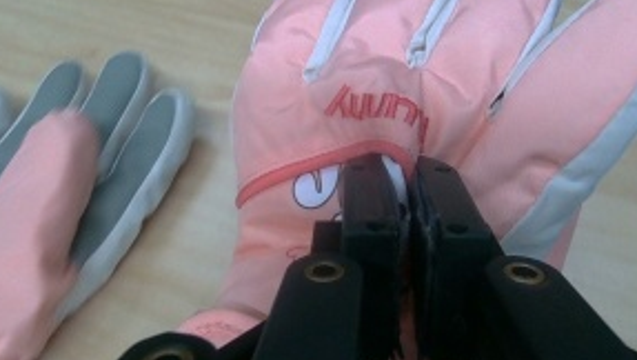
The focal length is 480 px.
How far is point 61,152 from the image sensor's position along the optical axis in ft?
0.631

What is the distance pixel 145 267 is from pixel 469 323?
18.4 centimetres

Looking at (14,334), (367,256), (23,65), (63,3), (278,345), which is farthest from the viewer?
(63,3)

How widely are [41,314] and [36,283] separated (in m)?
0.012

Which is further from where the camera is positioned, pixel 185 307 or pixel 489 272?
pixel 185 307

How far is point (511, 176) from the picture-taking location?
0.109m

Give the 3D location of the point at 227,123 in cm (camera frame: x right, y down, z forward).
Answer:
(-4.8, -3.1, 26.3)

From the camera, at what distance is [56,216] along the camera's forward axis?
0.614 ft

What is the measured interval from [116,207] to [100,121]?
0.140 feet

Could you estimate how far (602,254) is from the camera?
22.2 centimetres

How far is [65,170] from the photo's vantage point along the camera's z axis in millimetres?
192

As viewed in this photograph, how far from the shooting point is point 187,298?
8.64 inches

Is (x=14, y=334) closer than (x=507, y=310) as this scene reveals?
No

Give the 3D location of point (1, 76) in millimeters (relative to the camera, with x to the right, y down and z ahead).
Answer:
(-180, -59, 284)

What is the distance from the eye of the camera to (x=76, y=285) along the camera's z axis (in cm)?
20.1

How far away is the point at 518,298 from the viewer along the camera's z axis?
0.207 feet

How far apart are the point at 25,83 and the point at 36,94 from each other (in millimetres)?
44

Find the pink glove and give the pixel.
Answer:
(400,54)
